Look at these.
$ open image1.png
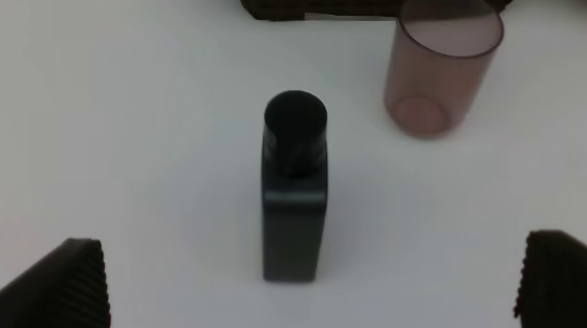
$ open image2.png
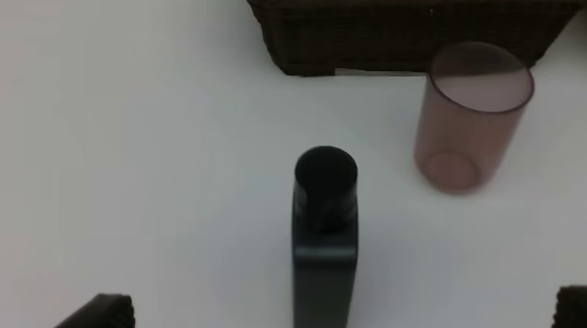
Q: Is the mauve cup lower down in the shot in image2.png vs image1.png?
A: yes
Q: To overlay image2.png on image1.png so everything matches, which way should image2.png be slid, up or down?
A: up
